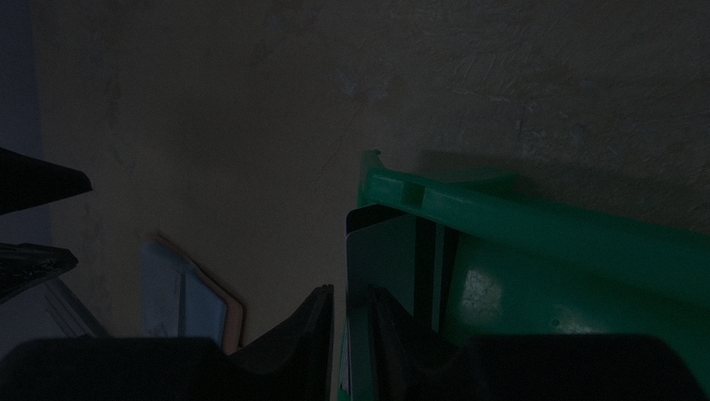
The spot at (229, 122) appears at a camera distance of 29.3 cm.
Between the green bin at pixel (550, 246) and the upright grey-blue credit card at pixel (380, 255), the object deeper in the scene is the upright grey-blue credit card.
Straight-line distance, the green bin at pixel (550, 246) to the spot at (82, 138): 57.3 cm.
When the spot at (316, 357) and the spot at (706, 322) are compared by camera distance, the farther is the spot at (706, 322).
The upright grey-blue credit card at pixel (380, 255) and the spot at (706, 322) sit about 11.5 cm from each other.
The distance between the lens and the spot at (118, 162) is 43.2 cm.
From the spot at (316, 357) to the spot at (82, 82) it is 54.5 cm.
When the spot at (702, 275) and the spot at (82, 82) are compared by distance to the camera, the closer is the spot at (702, 275).
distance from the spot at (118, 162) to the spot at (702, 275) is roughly 49.4 cm
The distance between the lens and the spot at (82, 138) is 49.3 cm.
